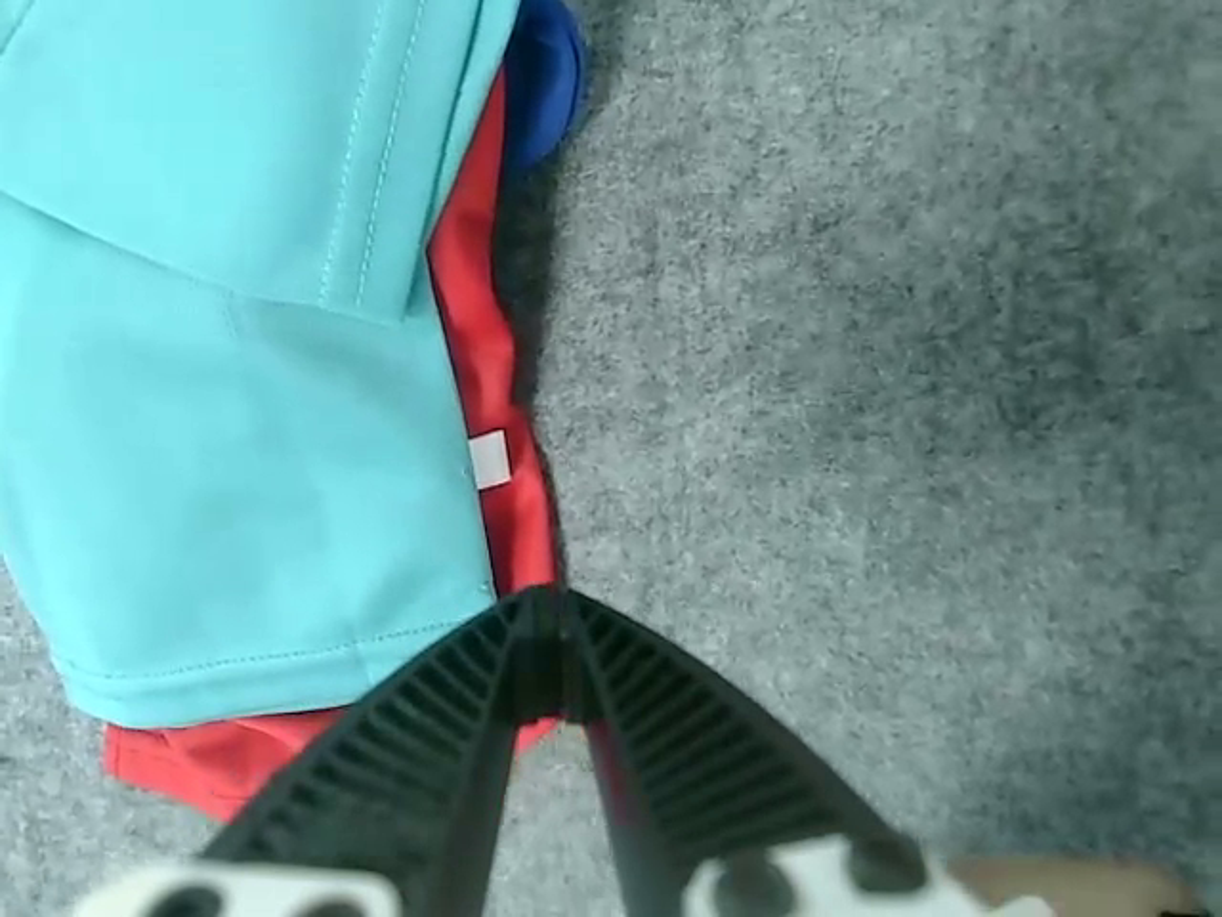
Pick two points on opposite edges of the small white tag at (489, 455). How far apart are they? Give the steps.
Actual span ≈ 1.4 cm
Endpoints: (485, 434), (495, 486)
Span in pixels = √((495 - 485)² + (486 - 434)²) = 53 px
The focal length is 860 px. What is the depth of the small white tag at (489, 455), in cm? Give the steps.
Depth = focal length · actual span / span in pixels = 860 · 1.4 / 53 = 22.7 cm
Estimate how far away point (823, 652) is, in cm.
21.2
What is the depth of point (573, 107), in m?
0.202
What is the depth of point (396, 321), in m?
0.182
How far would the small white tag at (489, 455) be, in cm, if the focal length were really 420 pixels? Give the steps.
Depth = focal length · actual span / span in pixels = 420 · 1.4 / 53 = 11.1 cm
